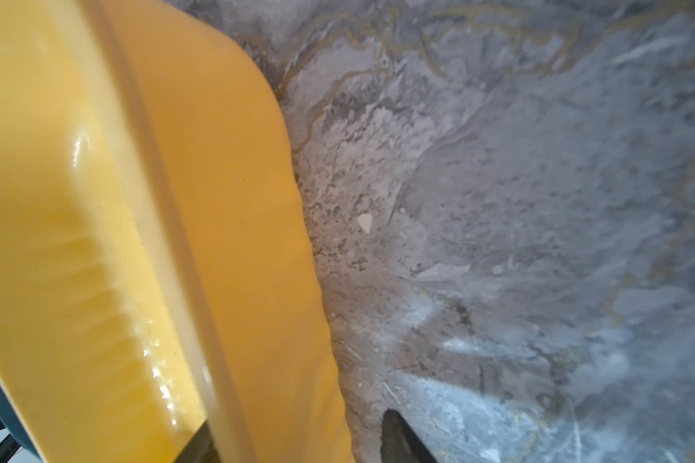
(1) tcp to the yellow tray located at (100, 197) along the approach axis, how far
A) 12.5 cm B) 8.6 cm C) 5.9 cm
Solution: B
(2) From the wrist camera view, is the yellow tray on the gripper's left side?
A) Yes B) No
Solution: A
(3) What's the gripper-frame vertical offset between the gripper's line and the yellow tray?
A) 4.8 cm down B) 4.8 cm up
Solution: B
